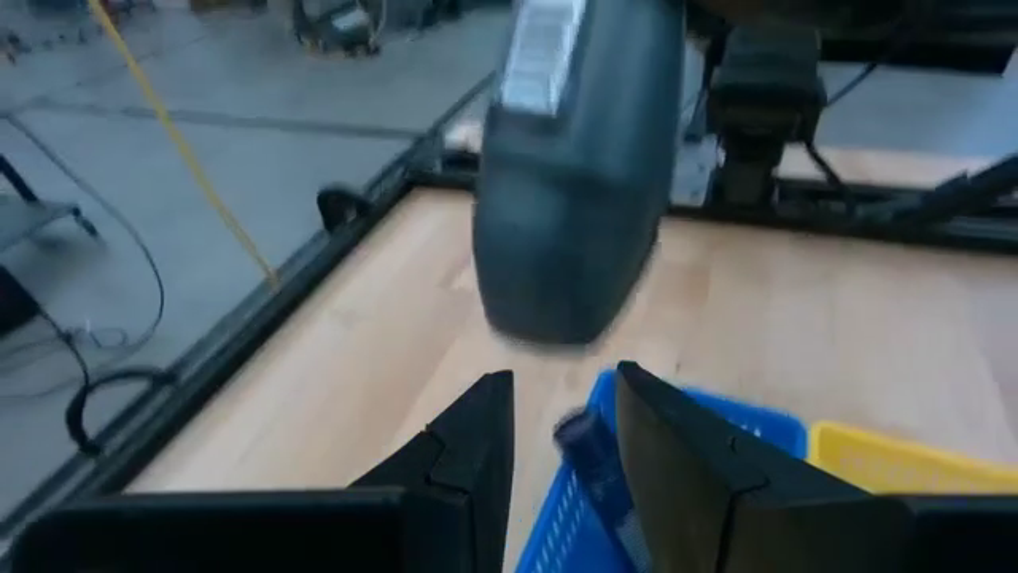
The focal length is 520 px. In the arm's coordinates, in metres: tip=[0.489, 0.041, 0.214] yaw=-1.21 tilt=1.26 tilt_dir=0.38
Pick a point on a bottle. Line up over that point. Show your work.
Bottle: pixel (567, 175)
Going straight down, the gripper lands: below the image
Error right in the image ≈ 0.004 m
Error up in the image ≈ 0.022 m
Image right, in the arm's axes = (cos(yaw), sin(yaw)) = (cos(-1.21), sin(-1.21)) = (0.353, -0.936)
Image up, in the arm's axes = (-sin(yaw), cos(yaw)) = (0.936, 0.353)
Move = error right * image right + error up * image up = 0.004 * (0.353, -0.936) + 0.022 * (0.936, 0.353) = (0.022, 0.004) m
Goal = tip + move = (0.489, 0.041) + (0.022, 0.004) = (0.511, 0.045) m
Length of the move = sqrt(0.022^2 + 0.004^2) = 0.022 m
Lined up already (within 0.02 m)? 0.022 >= 0.02, so no
